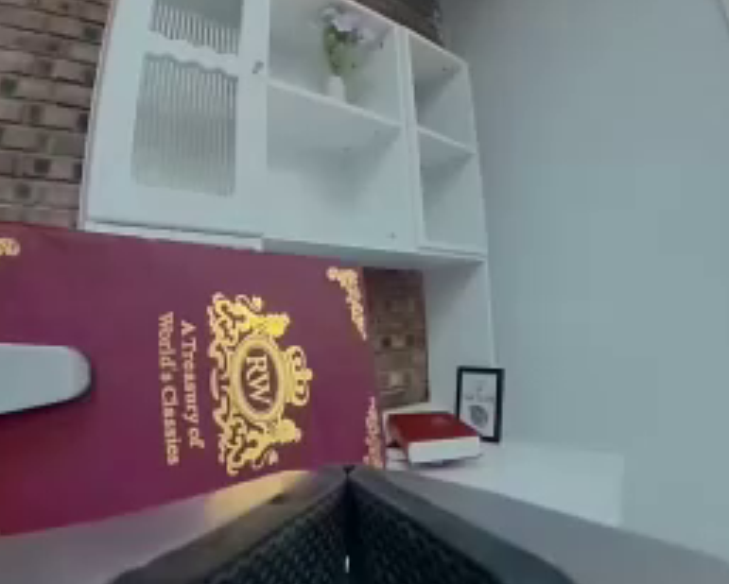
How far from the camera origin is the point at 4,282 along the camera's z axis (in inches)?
6.90

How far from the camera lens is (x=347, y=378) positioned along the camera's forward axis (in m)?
0.312

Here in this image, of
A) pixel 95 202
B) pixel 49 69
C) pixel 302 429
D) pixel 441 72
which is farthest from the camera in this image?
pixel 441 72

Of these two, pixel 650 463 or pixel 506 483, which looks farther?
pixel 650 463

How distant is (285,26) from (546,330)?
3.559 ft

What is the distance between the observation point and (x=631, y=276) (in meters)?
1.059

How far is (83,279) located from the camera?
7.95 inches

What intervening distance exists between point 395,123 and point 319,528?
1.048 metres

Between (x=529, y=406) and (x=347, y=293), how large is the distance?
1038 millimetres

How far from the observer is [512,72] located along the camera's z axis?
4.542ft

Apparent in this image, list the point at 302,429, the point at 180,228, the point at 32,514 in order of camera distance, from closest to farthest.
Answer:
the point at 32,514 → the point at 302,429 → the point at 180,228

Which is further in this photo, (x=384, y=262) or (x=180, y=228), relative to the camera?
(x=384, y=262)

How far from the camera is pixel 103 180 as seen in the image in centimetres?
57.7

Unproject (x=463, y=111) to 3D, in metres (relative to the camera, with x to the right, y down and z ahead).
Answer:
(0.311, -0.553, 1.240)

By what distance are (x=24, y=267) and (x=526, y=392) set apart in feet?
4.031

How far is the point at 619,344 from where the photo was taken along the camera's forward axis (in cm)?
105.5

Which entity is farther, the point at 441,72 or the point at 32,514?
the point at 441,72

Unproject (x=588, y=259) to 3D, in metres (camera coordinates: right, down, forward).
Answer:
(0.634, -0.085, 1.139)

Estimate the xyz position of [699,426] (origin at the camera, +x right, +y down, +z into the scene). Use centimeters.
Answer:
(83.5, 35.0, 91.3)

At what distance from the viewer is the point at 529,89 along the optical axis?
4.374 feet

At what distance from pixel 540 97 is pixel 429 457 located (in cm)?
117.1

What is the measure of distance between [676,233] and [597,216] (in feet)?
0.740

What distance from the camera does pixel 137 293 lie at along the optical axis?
22.0 cm
